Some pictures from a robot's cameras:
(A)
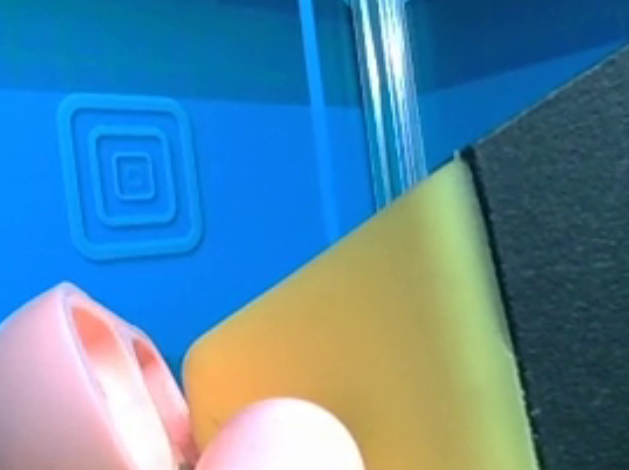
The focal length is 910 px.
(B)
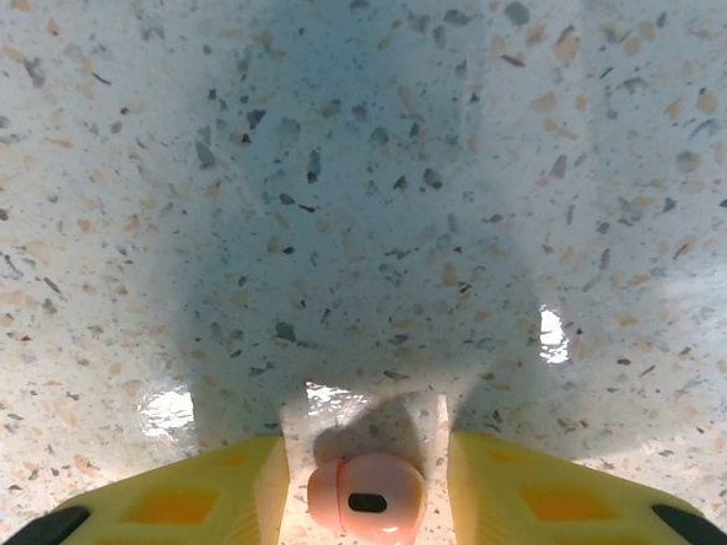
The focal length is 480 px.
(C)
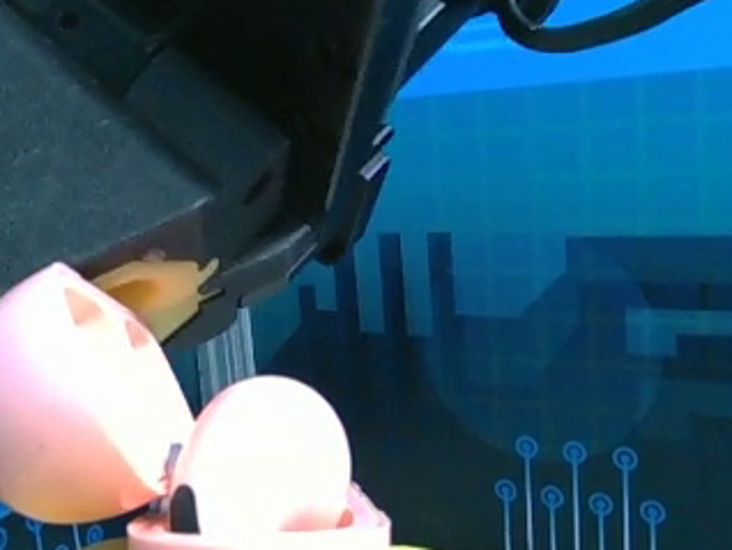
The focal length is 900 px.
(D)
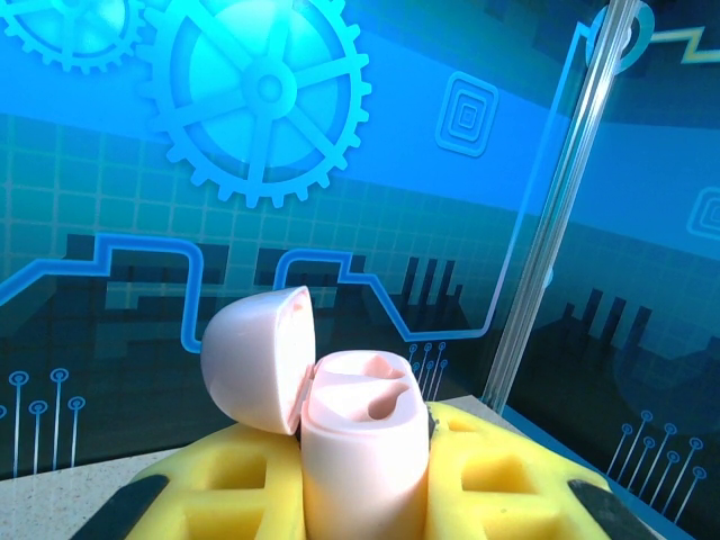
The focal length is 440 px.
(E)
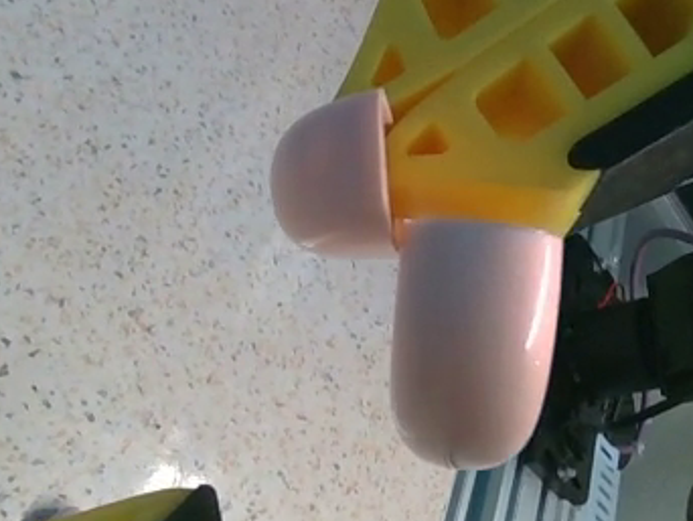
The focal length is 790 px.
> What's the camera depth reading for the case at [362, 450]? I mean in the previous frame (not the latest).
6.0cm.
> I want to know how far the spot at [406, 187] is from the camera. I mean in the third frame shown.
72.1cm.
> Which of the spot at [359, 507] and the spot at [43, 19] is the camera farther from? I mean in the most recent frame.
The spot at [359, 507].
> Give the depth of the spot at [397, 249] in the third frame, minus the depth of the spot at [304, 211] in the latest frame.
63.3cm.
